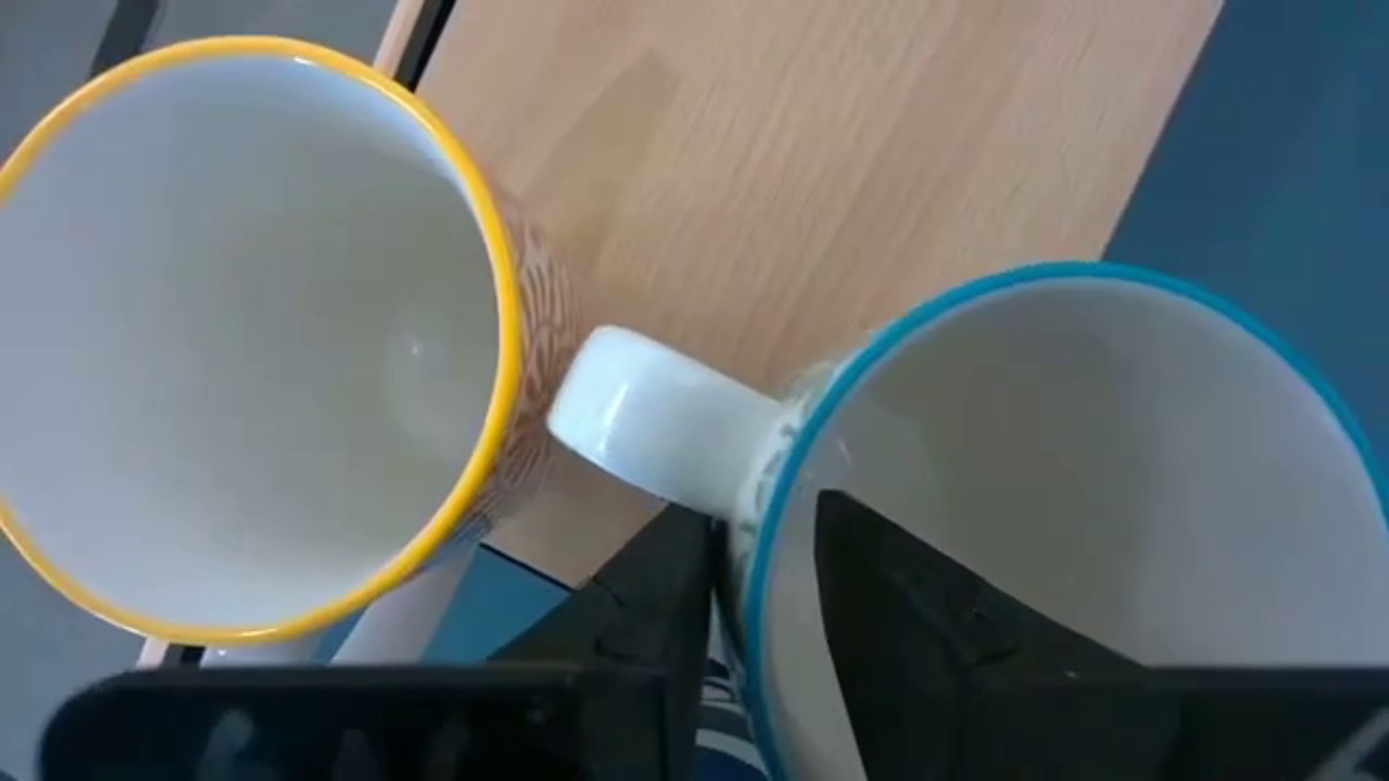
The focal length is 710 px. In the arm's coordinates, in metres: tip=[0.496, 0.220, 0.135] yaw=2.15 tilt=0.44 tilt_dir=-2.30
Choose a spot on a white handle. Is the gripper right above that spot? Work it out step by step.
White handle: pixel (654, 415)
Spot straight below the gripper: (765, 519)
Error right in the picture ≈ -0.013 m
Error up in the picture ≈ 0.015 m
Picture right, in the arm's axes = (cos(yaw), sin(yaw)) = (cos(2.15), sin(2.15)) = (-0.547, 0.837)
Picture up, in the arm's axes = (-sin(yaw), cos(yaw)) = (-0.837, -0.547)
Move = error right × picture right + error up × picture up = -0.013 × (-0.547, 0.837) + 0.015 × (-0.837, -0.547) = (-0.005, -0.019) m
New position = tip + move = (0.496, 0.220) + (-0.005, -0.019) = (0.491, 0.201) m
Length of the move = √((-0.005)² + (-0.019)²) = 0.01965 m
Lined up (within 0.02 m)? 0.01965 < 0.02, so yes
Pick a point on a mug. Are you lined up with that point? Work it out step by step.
Mug: pixel (1088, 430)
Spot straight below the gripper: (765, 519)
Error right in the picture ≈ 0.052 m
Error up in the picture ≈ 0.014 m
Picture right, in the arm's axes = (cos(yaw), sin(yaw)) = (cos(2.15), sin(2.15)) = (-0.547, 0.837)
Picture up, in the arm's axes = (-sin(yaw), cos(yaw)) = (-0.837, -0.547)
Move = error right × picture right + error up × picture up = 0.052 × (-0.547, 0.837) + 0.014 × (-0.837, -0.547) = (-0.040, 0.036) m
New position = tip + move = (0.496, 0.220) + (-0.040, 0.036) = (0.456, 0.256) m
Length of the move = √((-0.040)² + 0.036²) = 0.054 m
Lined up (within 0.02 m)? 0.054 ≥ 0.02, so no
